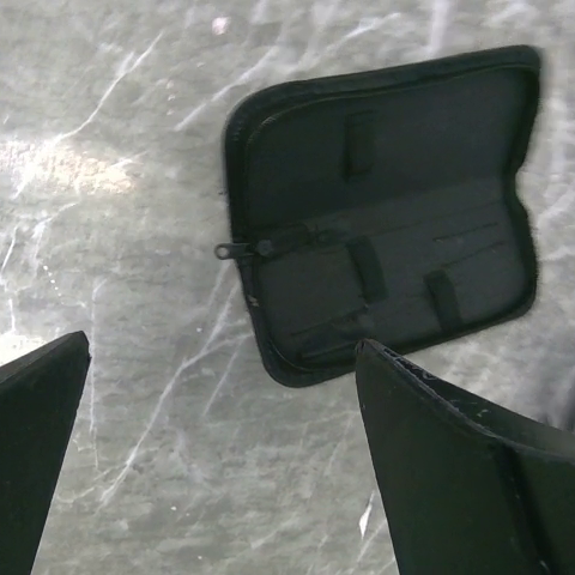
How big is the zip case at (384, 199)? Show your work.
Physical span ≈ 18.0 cm
Opposite edges: (364, 74), (409, 351)
Apparent span = √((409 - 364)² + (351 - 74)²) = 281 px
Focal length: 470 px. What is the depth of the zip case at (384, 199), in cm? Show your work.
Depth = focal length × physical span / apparent span = 470 × 18.0 / 281 = 30.1 cm
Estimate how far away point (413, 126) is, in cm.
28.8
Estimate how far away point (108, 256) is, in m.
0.288
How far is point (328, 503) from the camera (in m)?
0.348
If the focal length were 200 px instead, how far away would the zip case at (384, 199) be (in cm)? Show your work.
Depth = focal length × physical span / apparent span = 200 × 18.0 / 281 = 12.8 cm
